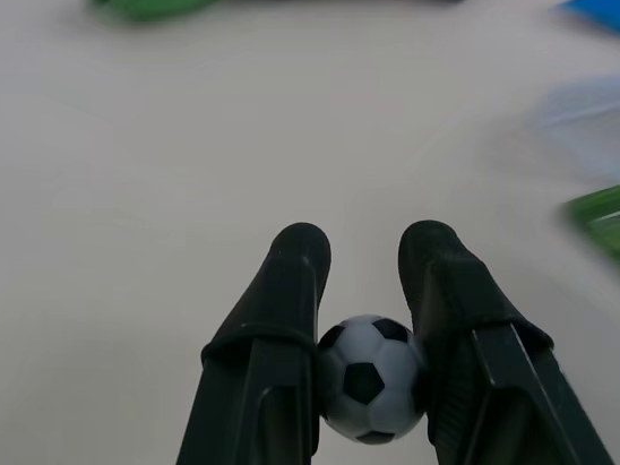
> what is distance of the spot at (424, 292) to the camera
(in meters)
0.077
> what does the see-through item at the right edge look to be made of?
Clear plastic, by the look of it
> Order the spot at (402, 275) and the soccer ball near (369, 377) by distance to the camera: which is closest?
soccer ball near (369, 377)
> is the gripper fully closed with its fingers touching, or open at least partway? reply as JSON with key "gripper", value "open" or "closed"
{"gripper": "open"}
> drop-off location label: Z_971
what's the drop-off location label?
The drop-off location label is Z_971.
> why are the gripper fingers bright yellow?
They aren't yellow, the gripper fingers are black.
